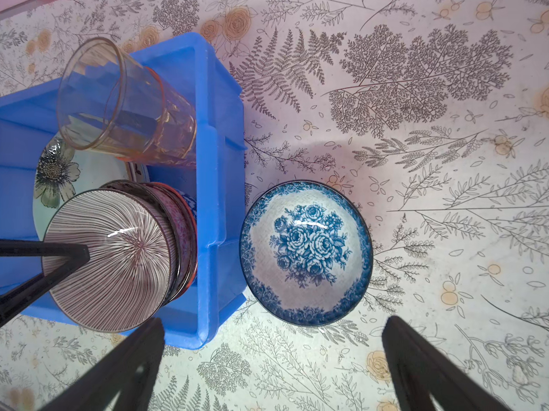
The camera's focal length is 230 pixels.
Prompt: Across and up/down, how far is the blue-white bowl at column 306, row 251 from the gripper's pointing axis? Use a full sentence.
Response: It's 3.7 centimeters right and 6.9 centimeters down in the gripper's frame.

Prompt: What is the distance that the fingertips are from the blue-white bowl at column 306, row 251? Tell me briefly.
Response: The gap is 15.5 centimeters.

